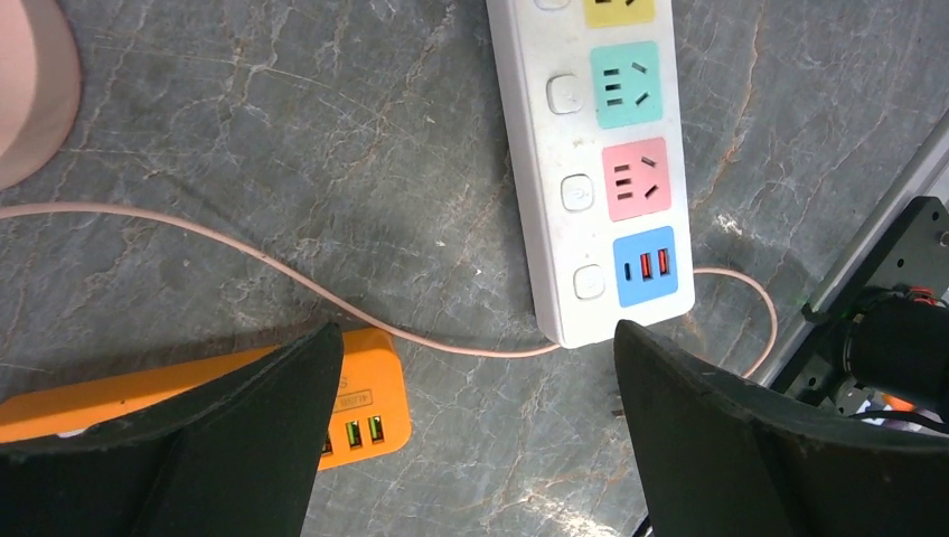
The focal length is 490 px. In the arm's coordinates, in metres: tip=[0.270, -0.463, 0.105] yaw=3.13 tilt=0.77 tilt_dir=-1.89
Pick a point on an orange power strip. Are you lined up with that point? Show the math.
Orange power strip: pixel (370, 424)
Going straight down, the gripper lands at: (424, 281)
Offset right in the picture ≈ -0.029 m
Offset up in the picture ≈ -0.056 m
Picture right, in the arm's axes = (cos(yaw), sin(yaw)) = (cos(3.13), sin(3.13)) = (-1.000, 0.012)
Picture up, in the arm's axes = (-sin(yaw), cos(yaw)) = (-0.012, -1.000)
Move = offset right × picture right + offset up × picture up = -0.029 × (-1.000, 0.012) + (-0.056) × (-0.012, -1.000) = (0.030, 0.056) m
New position = tip + move = (0.270, -0.463) + (0.030, 0.056) = (0.300, -0.407) m
Distance to move = √(0.030² + 0.056²) = 0.064 m
Lined up (within 0.02 m)? 0.064 ≥ 0.02, so no
